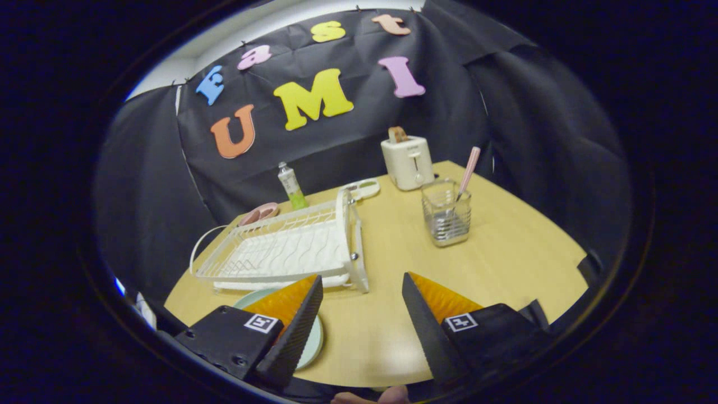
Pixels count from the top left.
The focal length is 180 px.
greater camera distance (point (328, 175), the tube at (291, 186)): point (328, 175)
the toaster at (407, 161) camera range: 50.8 cm
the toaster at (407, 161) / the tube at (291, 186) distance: 40.8 cm
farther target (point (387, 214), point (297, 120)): point (297, 120)
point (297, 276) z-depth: 21.8 cm
